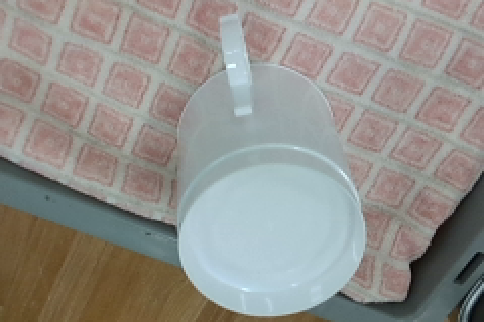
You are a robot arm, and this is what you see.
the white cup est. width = 6.4 centimeters
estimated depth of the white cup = 21.8 centimeters
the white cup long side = 10.5 centimeters
